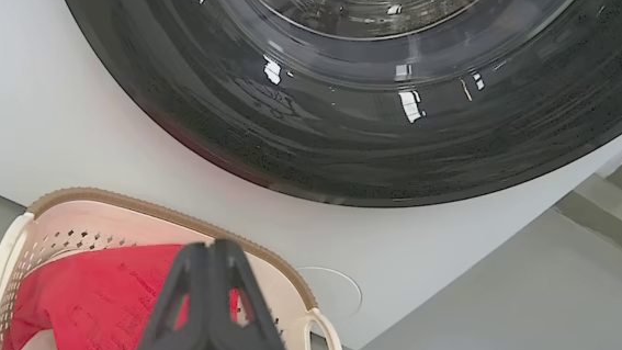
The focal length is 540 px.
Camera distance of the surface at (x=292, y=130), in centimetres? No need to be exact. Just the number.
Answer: 42
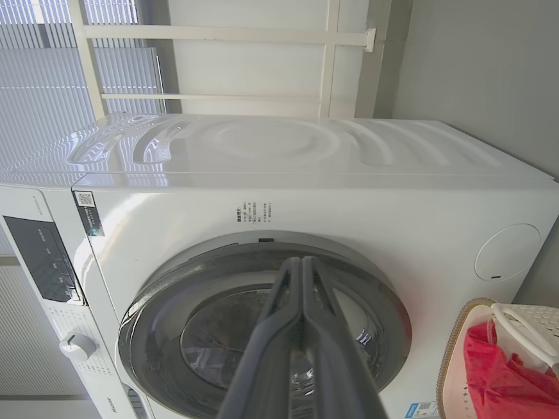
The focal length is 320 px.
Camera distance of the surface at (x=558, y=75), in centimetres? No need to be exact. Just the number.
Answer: 43
